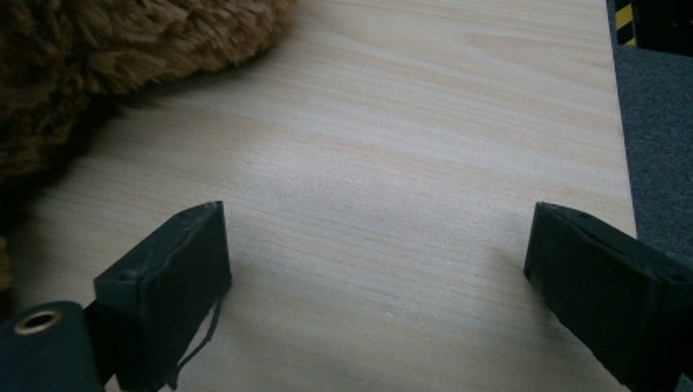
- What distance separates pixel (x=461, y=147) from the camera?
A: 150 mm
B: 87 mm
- A
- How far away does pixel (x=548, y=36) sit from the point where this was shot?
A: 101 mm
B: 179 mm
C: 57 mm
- B
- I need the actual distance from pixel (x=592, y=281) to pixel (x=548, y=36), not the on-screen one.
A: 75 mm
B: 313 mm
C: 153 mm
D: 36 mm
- C
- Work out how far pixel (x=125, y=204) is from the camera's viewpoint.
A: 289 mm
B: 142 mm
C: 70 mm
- B
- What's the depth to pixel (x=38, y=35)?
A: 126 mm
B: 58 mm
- A
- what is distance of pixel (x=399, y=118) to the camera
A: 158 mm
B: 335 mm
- A
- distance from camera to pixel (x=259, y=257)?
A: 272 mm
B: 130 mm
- B
